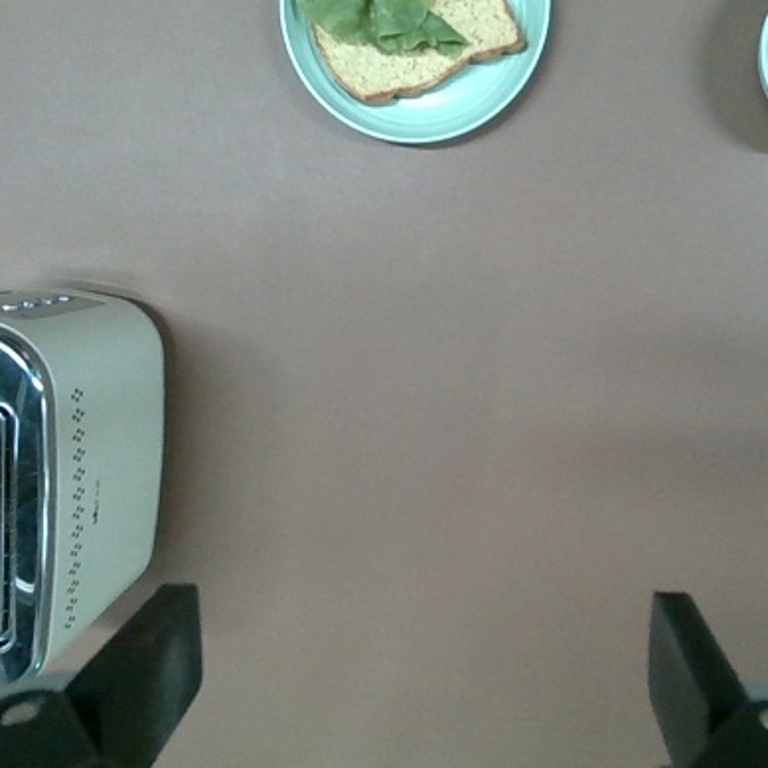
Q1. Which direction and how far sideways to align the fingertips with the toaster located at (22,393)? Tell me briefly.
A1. Should be 26.1 centimetres left.

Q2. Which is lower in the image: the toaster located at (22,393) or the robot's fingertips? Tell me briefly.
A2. In the image, the robot's fingertips appear lower than the toaster located at (22,393).

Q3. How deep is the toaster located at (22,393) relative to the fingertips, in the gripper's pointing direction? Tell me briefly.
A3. Approx. 29.2 centimetres.

